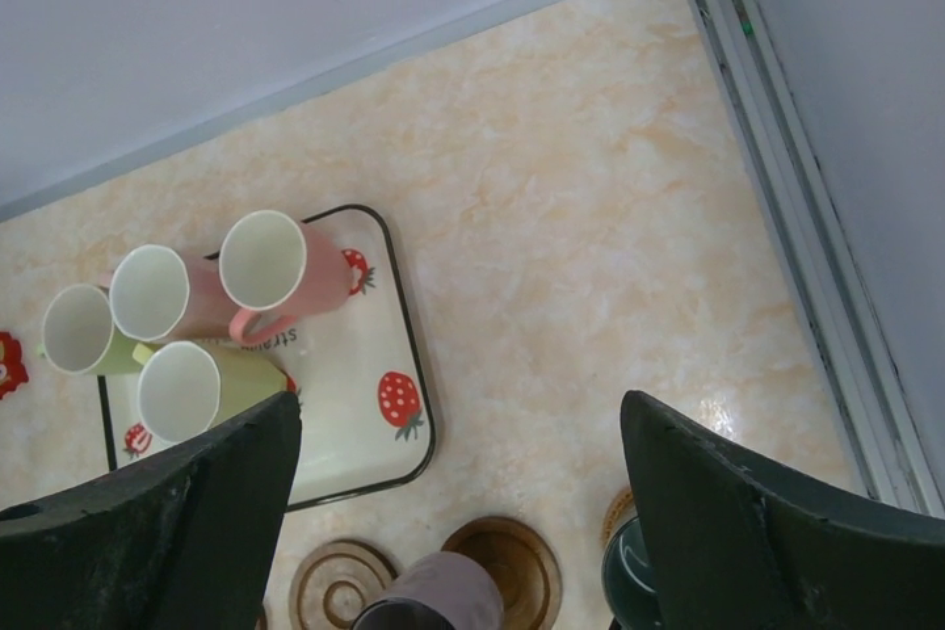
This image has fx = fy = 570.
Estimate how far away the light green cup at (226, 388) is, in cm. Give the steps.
Real span: about 12.3 cm
Opposite edges: (137, 394), (287, 384)
Span in the image = sqrt((287 - 137)^2 + (394 - 384)^2) = 150 px
Distance from the camera = focal length * real span / span in the image = 570 * 12.3 / 150 = 46.7 cm
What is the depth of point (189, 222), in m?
0.613
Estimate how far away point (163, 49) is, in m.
0.527
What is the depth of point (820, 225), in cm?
47.0
